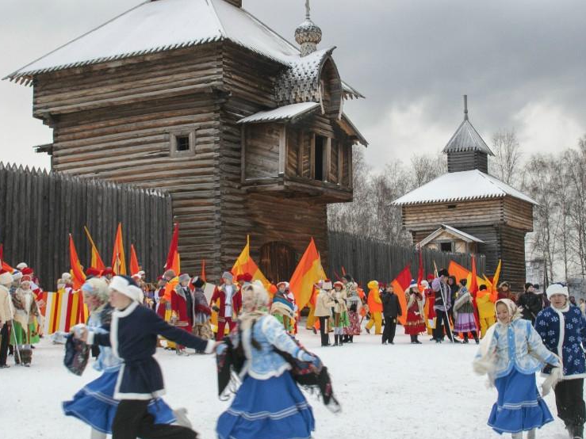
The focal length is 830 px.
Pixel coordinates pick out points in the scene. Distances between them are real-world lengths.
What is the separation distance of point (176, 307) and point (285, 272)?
35.4 feet

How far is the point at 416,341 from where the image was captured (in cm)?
2075

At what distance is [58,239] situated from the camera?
67.4 feet

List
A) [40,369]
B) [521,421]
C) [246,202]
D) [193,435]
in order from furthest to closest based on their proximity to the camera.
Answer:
[246,202] → [40,369] → [521,421] → [193,435]

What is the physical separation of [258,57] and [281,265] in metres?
6.93

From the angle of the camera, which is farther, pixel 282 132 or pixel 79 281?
pixel 282 132

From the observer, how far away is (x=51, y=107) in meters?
27.4

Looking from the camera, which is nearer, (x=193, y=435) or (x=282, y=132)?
(x=193, y=435)

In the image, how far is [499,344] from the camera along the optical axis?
7.90 metres

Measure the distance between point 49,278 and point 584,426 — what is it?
14.9 m

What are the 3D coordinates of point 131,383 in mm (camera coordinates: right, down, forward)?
(-1178, 1198, 6136)

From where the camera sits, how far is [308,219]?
28.3 m

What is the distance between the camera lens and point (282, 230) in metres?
26.8

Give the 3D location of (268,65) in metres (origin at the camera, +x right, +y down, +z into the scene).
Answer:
(-0.79, -4.94, 26.43)

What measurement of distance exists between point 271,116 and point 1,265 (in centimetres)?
1085

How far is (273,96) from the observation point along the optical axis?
26.9 meters

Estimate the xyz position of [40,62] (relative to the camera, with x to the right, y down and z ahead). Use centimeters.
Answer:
(-848, -528, 2789)

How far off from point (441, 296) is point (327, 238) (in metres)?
8.84

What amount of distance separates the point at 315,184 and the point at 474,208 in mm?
23008

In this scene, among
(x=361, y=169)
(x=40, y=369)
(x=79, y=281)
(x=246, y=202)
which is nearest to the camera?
(x=40, y=369)

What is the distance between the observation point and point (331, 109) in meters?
26.9

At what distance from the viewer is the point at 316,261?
19.1 meters
